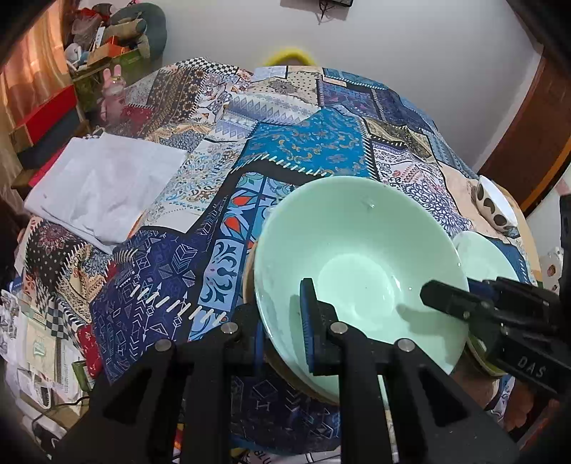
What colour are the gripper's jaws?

Black

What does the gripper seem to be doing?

Picking up or placing a bowl

Say the depth of the mint bowl at (357,250). (in centimeters) Format: JSON

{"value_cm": 15.4}

Quick one: point (407,294) or point (218,142), which is farther out from the camera? Format: JSON

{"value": "point (218,142)"}

Can you measure point (259,407) to the mint bowl at (357,250) (centimeters)? Format: JSON

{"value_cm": 13.1}

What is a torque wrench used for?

It is used to tighten a nut or bolt to a set amount of turning force.

Figure out the depth difference between point (341,72) and the closer point (259,407)
(in centimeters) Format: JSON

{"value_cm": 52.8}

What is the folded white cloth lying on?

It is lying on the patterned patchwork fabric.

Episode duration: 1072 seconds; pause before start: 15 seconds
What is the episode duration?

1072 seconds

